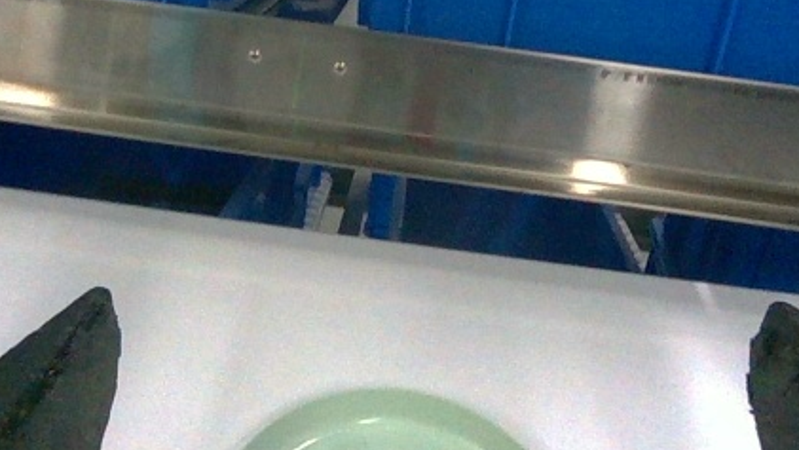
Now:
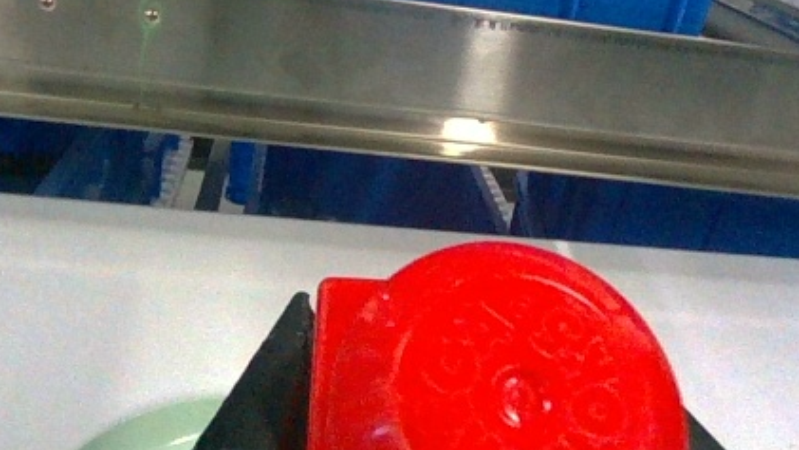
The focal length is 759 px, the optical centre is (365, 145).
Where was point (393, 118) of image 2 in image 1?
[545, 161]
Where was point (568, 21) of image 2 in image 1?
[712, 76]
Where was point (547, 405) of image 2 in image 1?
moved
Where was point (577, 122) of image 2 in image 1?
[720, 168]
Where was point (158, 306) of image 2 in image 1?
[333, 317]
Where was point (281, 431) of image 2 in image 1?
on the gripper
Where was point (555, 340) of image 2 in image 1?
moved
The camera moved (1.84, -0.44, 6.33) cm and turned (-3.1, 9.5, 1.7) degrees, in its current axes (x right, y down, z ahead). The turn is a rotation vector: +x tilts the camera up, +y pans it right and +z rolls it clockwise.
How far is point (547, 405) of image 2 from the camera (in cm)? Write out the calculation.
Same point in image 1: it moved, so can't triangulate
Depth ≈ 6.4 cm
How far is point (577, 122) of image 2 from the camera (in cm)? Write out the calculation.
Same point in image 1: (720, 168)
Lens distortion: small
Corrected for the turn = (720, 168) rotated by (3.1, -9.5, -1.7) degrees = (576, 119)
Disparity in y = 119 - 122 = -3 px, too small to triangulate
Depth ≈ 46.6 cm
